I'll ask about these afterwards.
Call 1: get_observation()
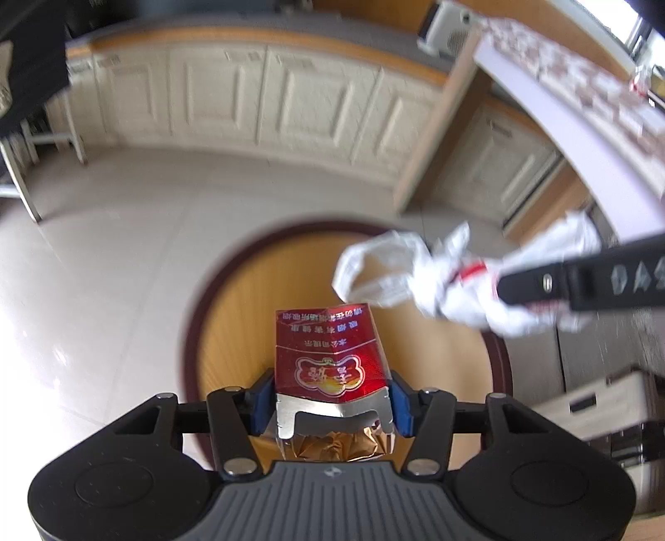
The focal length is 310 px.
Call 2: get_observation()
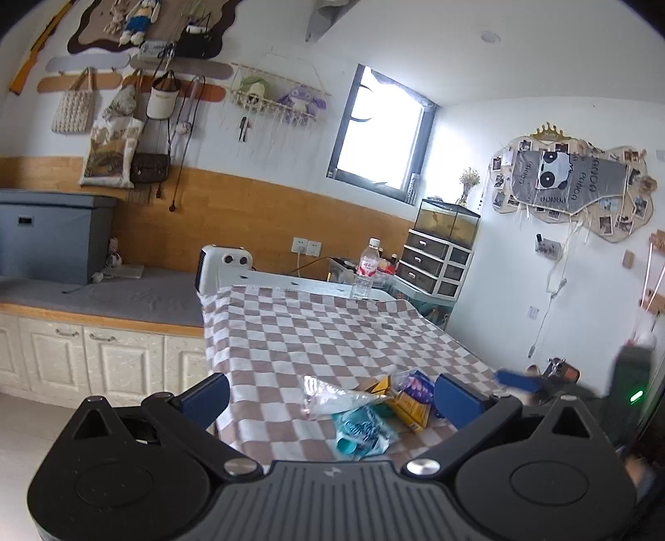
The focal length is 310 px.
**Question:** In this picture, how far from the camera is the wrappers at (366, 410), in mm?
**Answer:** 380 mm

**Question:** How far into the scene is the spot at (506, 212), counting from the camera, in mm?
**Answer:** 1317 mm

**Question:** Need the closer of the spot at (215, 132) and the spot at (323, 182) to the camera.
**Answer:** the spot at (215, 132)

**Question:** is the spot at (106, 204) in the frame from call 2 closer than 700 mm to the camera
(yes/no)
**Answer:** no

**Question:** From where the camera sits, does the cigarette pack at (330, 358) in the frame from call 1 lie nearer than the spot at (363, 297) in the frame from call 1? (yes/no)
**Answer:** yes

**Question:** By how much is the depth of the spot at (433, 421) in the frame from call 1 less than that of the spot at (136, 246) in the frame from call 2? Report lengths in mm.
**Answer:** 1270 mm

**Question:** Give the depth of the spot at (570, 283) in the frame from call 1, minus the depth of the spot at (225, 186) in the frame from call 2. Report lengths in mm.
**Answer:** -1341 mm

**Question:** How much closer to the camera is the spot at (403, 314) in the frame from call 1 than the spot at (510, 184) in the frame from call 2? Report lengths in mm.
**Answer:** 962 mm

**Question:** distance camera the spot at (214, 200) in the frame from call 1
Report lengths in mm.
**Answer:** 903 mm

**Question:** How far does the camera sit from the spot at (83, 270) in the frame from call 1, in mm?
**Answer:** 686 mm

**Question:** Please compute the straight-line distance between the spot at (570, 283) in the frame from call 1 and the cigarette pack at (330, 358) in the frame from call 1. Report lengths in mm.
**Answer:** 112 mm

